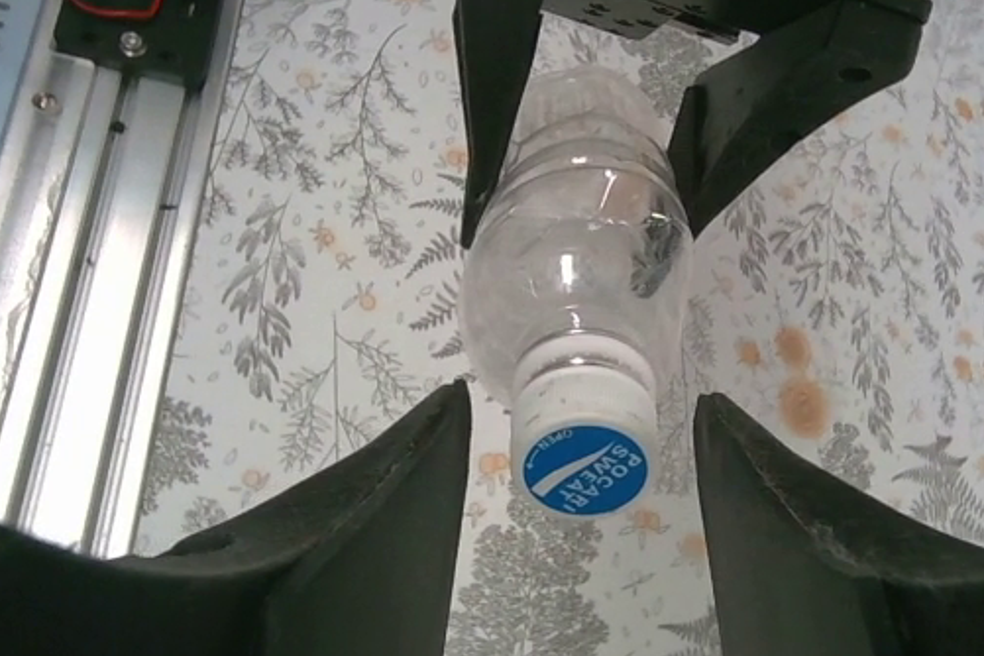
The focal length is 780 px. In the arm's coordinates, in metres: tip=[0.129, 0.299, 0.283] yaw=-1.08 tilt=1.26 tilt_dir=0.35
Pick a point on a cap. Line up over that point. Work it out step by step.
Cap: pixel (586, 452)
Going straight down, the gripper lands at: (582, 408)
Error right in the image ≈ 0.002 m
Error up in the image ≈ -0.008 m
Image right, in the arm's axes = (cos(yaw), sin(yaw)) = (cos(-1.08), sin(-1.08)) = (0.471, -0.882)
Image up, in the arm's axes = (-sin(yaw), cos(yaw)) = (0.882, 0.471)
Move = error right * image right + error up * image up = 0.002 * (0.471, -0.882) + (-0.008) * (0.882, 0.471) = (-0.006, -0.006) m
Target = tip + move = (0.129, 0.299) + (-0.006, -0.006) = (0.123, 0.293) m
Length of the move = sqrt((-0.006)^2 + (-0.006)^2) = 0.008 m
Lined up before moving (within 0.02 m)? 0.008 < 0.02, so yes
